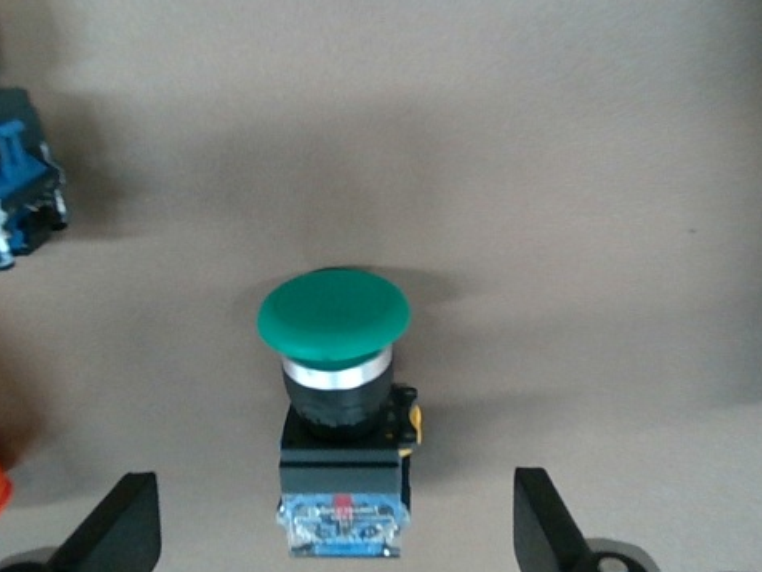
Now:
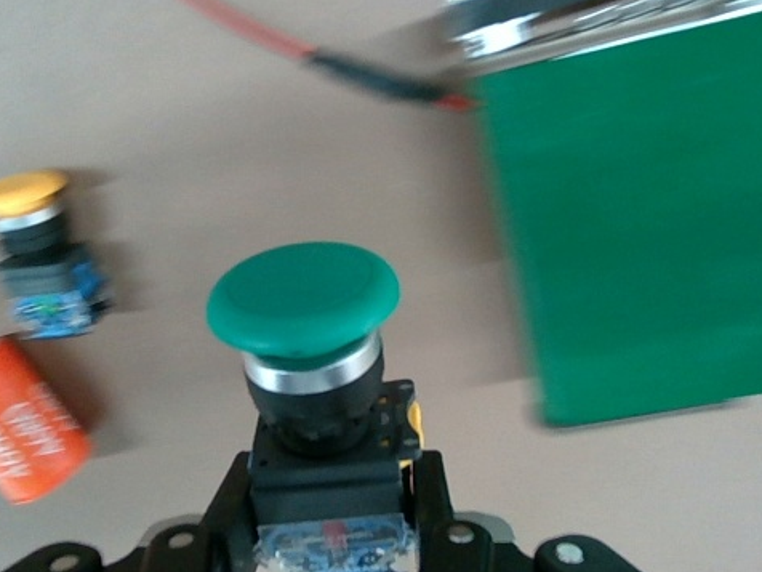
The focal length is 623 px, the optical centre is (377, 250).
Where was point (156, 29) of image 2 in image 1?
out of view
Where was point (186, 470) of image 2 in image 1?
[183, 532]
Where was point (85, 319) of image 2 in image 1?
[9, 239]
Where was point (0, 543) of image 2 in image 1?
out of view
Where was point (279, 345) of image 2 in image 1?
moved
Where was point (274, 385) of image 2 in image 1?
moved
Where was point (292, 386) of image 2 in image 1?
moved
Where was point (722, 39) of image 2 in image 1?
out of view
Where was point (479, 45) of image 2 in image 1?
out of view
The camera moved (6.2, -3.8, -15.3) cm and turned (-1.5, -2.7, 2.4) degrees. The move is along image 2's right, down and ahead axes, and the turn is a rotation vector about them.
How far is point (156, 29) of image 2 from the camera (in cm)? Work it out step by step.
In image 1: out of view, so can't triangulate
Estimated depth ≈ 27.2 cm
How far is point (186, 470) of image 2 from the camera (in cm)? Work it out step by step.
In image 1: (183, 532)
Lens distortion: small
With the camera's turn undone = (183, 532) rotated by (1.5, 2.7, -2.4) degrees = (228, 516)
Disparity in y = 516 − 470 = 46 px
Pixels from centre = 516 − 250 = 266 px
Depth = (focal length × move down − pixels from centre × move ahead) / disparity = (623 × (-3.8) − 266 × (-15.3)) / 46 = (-2367.4 − (-4069.8)) / 46 = 1702.4 / 46 = 37.0 cm
